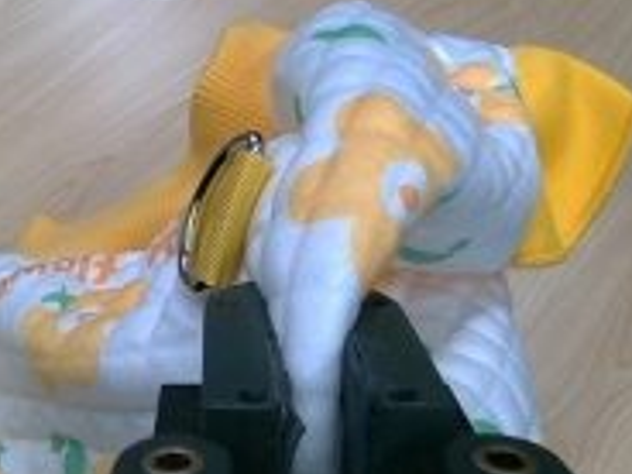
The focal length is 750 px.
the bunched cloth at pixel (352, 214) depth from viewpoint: 10.3 centimeters.
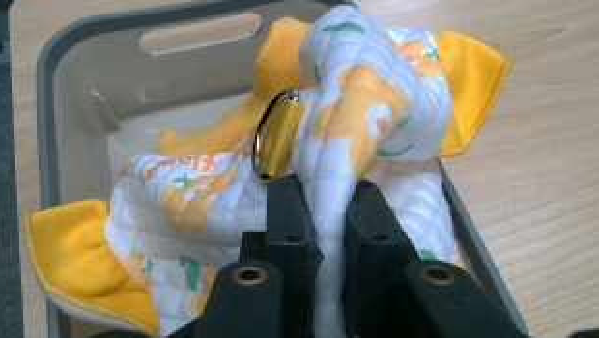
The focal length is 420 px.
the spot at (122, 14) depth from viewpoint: 25.4 centimeters.
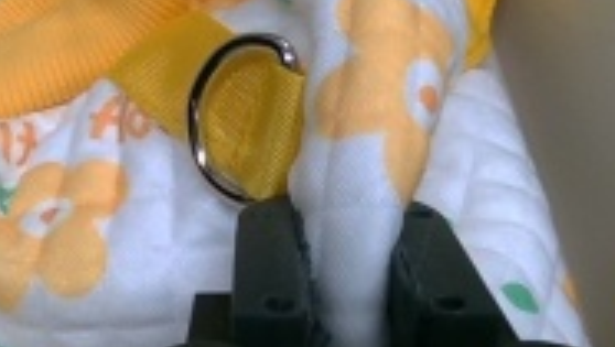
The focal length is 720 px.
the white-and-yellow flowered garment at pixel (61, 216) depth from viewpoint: 10.0 centimeters.
